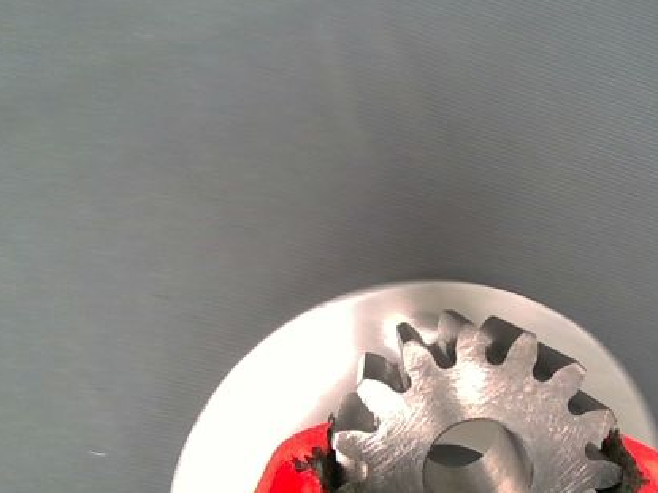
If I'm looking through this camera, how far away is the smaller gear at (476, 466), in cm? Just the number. 9.1
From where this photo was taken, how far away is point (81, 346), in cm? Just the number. 16.6
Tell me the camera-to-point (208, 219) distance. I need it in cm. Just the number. 16.7
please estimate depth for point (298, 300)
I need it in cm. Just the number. 16.8
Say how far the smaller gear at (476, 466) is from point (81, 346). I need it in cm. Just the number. 11.4
